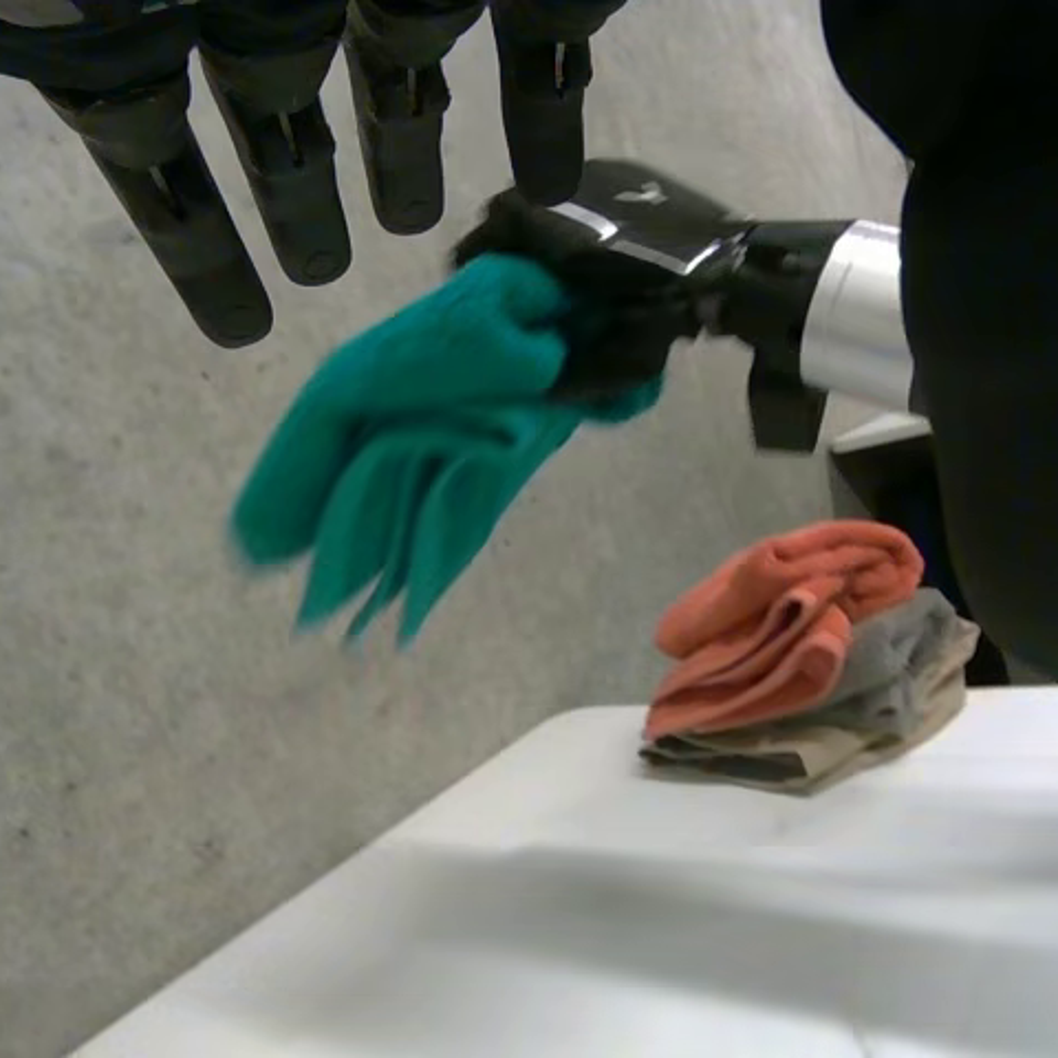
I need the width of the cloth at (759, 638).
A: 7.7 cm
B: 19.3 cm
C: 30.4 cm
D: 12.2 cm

D

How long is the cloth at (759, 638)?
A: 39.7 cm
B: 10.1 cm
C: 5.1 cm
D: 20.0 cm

D

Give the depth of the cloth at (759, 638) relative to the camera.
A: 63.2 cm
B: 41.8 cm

A

